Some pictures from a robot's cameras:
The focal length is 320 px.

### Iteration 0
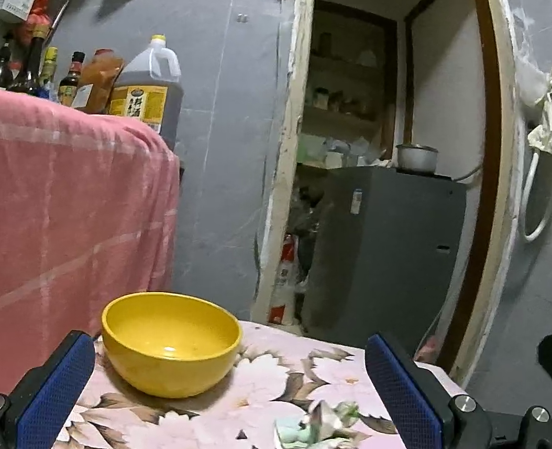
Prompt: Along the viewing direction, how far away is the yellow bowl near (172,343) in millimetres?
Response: 327 millimetres

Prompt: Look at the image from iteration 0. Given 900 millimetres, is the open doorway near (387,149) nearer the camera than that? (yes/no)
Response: no

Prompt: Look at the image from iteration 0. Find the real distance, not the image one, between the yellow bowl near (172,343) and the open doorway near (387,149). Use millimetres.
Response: 1916 millimetres


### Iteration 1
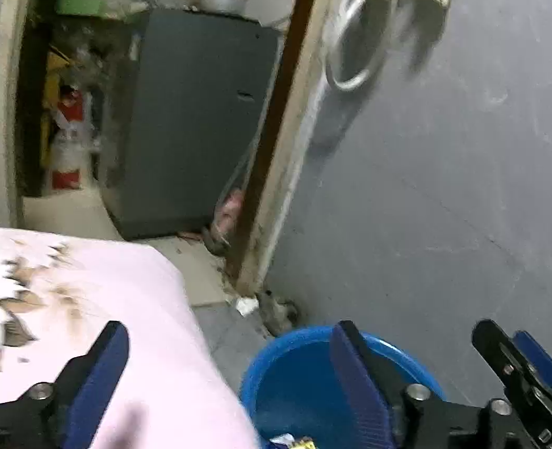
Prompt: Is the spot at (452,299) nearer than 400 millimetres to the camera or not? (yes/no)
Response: no


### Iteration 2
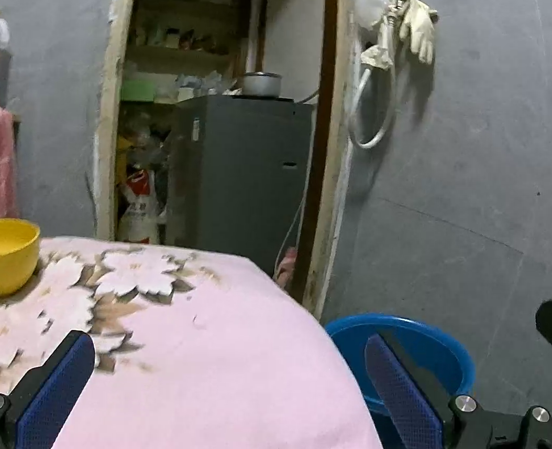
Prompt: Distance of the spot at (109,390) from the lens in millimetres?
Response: 190 millimetres


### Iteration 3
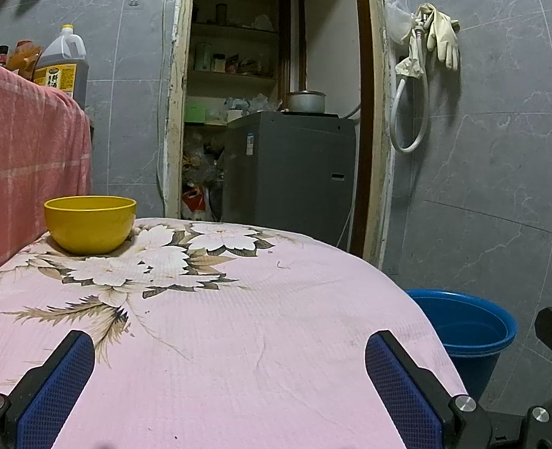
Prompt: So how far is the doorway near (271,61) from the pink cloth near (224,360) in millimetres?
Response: 2285 millimetres

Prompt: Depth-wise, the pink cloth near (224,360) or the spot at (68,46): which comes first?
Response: the pink cloth near (224,360)

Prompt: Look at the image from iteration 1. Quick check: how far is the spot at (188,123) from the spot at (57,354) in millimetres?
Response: 961 millimetres

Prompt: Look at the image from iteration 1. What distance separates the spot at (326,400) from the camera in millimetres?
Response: 455 millimetres

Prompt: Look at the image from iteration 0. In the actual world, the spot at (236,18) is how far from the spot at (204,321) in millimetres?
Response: 680 millimetres

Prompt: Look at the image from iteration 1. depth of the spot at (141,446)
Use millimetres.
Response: 134 millimetres

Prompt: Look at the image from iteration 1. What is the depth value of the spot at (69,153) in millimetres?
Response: 1234 millimetres

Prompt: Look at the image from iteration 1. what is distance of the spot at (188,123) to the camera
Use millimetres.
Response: 1008 millimetres

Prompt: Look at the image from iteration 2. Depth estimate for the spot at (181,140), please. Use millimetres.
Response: 1384 millimetres

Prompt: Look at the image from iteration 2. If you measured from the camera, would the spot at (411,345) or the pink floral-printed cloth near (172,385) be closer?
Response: the pink floral-printed cloth near (172,385)

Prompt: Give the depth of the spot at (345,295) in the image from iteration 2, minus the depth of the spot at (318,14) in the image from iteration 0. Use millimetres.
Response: -709 millimetres

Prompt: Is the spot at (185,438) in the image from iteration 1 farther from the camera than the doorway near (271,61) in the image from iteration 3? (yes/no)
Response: no

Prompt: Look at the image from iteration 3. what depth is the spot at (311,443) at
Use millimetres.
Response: 129 millimetres

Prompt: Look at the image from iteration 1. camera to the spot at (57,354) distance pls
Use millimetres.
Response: 158 millimetres

